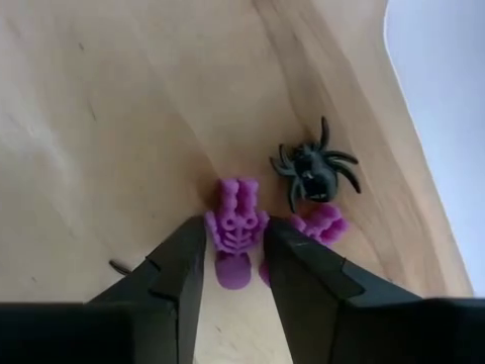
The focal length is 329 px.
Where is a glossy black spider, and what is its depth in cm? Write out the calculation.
Pixel: (313, 173)
Edges: (287, 178), (345, 152)
Apparent span = sqrt((345 - 287)**2 + (178 - 152)**2) = 64 px
Actual span ~ 2.1 cm
Depth = focal length * actual span / apparent span = 329 * 2.1 / 64 = 10.8 cm
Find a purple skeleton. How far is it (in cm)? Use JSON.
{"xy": [235, 232], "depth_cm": 10.2}
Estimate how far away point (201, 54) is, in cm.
9.4
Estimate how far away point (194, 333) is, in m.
0.086
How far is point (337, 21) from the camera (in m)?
0.100
